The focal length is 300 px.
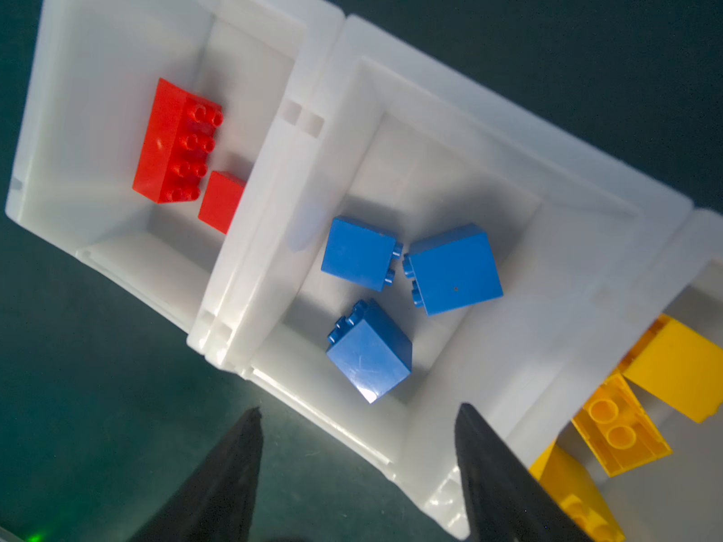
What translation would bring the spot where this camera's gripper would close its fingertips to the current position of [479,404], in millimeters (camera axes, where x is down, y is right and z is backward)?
(2, 51, -31)

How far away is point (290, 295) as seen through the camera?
0.614ft

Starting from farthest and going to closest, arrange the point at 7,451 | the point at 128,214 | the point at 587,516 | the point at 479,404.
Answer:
the point at 7,451, the point at 128,214, the point at 587,516, the point at 479,404

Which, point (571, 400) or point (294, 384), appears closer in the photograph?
point (571, 400)

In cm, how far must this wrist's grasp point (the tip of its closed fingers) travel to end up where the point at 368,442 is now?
8.4

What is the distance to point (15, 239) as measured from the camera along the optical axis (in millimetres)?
246

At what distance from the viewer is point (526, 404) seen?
0.385 ft

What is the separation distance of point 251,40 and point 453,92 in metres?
0.14

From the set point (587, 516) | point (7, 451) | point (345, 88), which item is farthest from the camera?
point (7, 451)

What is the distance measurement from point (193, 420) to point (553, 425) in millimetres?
257

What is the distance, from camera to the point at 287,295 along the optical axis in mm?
181

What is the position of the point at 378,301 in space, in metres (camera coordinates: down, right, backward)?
(0.018, 0.011, -0.197)

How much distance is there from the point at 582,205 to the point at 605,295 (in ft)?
0.13

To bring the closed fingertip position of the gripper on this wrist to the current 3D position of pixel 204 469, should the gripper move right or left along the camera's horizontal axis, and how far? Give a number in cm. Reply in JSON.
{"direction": "left", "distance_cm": 3.3}

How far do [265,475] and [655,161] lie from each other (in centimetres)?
31.9

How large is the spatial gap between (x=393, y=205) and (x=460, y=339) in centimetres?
8.3

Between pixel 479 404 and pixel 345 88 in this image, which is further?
pixel 479 404

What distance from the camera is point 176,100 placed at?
16.3cm

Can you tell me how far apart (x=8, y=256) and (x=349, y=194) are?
0.31m

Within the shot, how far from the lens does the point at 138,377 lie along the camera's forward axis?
0.25 m

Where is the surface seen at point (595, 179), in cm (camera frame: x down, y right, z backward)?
(-2.7, 7.5, -10.0)

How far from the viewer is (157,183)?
174 mm

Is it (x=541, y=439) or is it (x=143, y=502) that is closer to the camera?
(x=541, y=439)

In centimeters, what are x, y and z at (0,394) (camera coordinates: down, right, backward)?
(11.4, -35.8, -28.7)

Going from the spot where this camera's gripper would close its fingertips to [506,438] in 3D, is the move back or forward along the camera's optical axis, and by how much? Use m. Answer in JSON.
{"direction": "forward", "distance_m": 0.025}

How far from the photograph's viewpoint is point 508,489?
68 millimetres

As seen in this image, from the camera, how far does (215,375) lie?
0.24 metres
